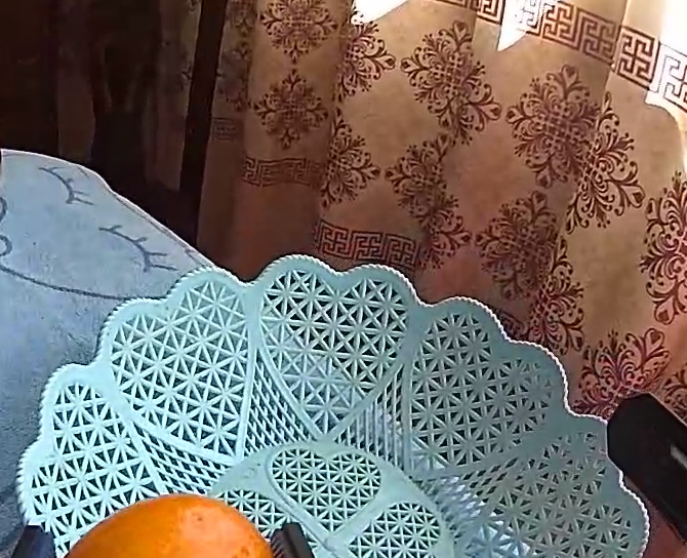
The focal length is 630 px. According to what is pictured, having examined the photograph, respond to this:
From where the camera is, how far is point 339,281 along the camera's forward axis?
0.279m

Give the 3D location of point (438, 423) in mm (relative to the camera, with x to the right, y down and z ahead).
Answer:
(43, 61, 272)

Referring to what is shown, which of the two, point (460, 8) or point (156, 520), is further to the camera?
point (460, 8)

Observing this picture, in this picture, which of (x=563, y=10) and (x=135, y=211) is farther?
(x=563, y=10)

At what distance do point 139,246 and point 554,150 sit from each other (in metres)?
0.532

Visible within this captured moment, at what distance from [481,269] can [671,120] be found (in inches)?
13.29

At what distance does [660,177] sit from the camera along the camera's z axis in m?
0.518

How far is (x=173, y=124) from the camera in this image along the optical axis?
3.800 ft

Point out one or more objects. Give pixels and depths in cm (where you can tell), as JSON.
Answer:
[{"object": "dark chair", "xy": [138, 40], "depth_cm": 107.8}, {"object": "patterned curtain", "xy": [579, 163]}, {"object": "light blue lattice basket", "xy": [477, 420], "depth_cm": 26.8}]

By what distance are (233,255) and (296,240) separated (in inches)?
6.01

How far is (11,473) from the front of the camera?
0.210m

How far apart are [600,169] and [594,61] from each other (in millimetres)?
158

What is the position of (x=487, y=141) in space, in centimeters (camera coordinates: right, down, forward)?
(16.9, -15.7, 69.9)

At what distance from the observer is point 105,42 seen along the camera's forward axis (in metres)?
1.078

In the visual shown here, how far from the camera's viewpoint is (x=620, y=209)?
0.570 metres

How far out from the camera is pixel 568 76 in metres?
0.672

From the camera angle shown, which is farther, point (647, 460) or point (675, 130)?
point (675, 130)

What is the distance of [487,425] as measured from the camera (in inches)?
10.44
